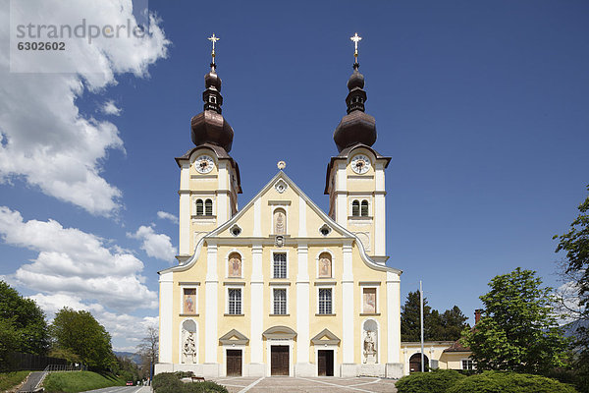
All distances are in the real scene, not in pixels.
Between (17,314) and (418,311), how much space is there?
172 feet

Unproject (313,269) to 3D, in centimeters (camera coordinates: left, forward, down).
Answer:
(-143, 3153, 548)

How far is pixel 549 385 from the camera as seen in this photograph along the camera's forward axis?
504 inches

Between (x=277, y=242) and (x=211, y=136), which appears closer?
(x=277, y=242)

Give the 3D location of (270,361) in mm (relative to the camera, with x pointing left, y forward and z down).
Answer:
(1708, 29906, 11677)

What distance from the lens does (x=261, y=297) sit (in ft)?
101

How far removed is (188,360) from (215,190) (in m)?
16.9

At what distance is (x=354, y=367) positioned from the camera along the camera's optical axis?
2931 centimetres

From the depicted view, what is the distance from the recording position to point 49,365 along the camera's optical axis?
4706 centimetres

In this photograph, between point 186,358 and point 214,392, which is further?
point 186,358

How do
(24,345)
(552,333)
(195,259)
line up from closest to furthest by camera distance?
1. (552,333)
2. (195,259)
3. (24,345)

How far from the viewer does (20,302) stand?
5538cm

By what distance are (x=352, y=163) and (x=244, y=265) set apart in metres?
15.9

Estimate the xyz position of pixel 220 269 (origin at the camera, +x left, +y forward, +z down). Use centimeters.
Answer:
(552, 3138, 545)

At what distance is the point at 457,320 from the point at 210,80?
46.9 metres

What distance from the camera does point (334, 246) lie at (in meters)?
32.0

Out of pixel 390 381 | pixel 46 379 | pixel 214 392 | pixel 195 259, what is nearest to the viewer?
pixel 214 392

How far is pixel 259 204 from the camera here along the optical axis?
1298 inches

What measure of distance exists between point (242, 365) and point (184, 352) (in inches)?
168

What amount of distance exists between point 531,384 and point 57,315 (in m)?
71.0

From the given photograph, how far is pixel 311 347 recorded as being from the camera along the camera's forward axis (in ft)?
98.5

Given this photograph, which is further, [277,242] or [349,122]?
[349,122]

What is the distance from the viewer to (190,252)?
39906mm
